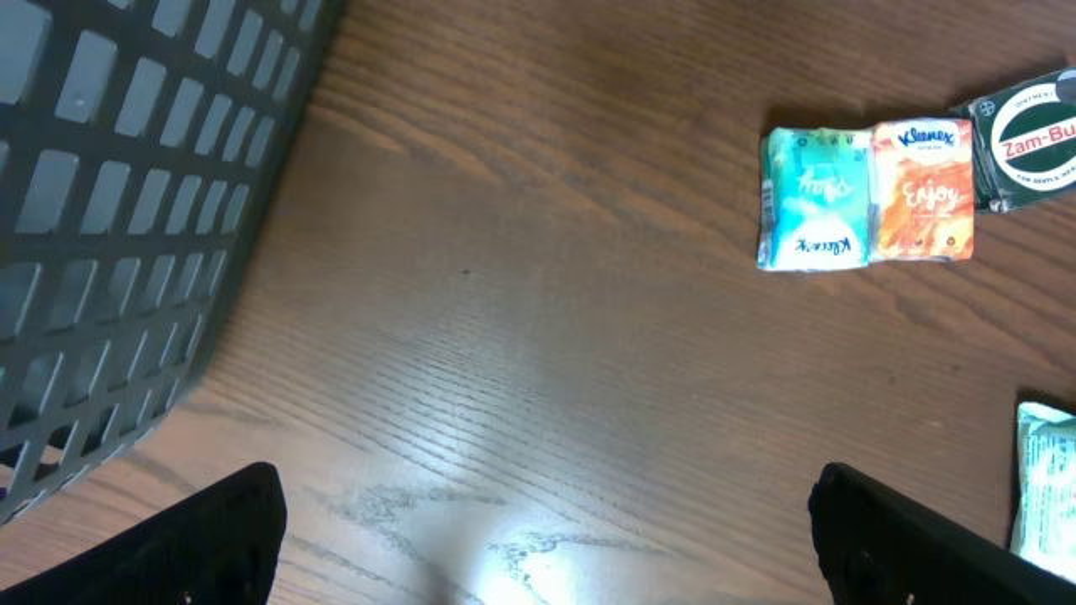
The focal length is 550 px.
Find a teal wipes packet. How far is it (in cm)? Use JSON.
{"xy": [816, 160], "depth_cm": 28.2}
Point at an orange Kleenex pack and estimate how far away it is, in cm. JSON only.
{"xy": [925, 170], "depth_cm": 28.0}
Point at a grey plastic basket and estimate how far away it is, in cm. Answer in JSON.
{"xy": [155, 86], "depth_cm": 18.4}
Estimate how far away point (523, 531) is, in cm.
33.9
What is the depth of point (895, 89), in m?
0.308
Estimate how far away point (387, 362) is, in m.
0.333
